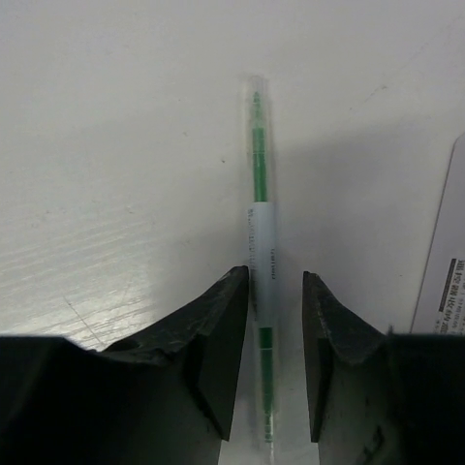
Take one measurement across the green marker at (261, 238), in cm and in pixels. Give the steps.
Physical span ≈ 14.6 cm
Endpoints: (257, 76), (267, 443)
Apparent span = √((267 − 257)² + (443 − 76)²) = 367 px
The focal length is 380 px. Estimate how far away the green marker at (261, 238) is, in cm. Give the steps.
Depth = focal length × physical span / apparent span = 380 × 14.6 / 367 = 15.1 cm
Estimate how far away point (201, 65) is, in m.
0.152
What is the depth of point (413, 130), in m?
0.167
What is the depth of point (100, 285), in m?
0.139
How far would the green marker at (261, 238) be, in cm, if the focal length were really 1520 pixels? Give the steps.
Depth = focal length × physical span / apparent span = 1520 × 14.6 / 367 = 60.5 cm
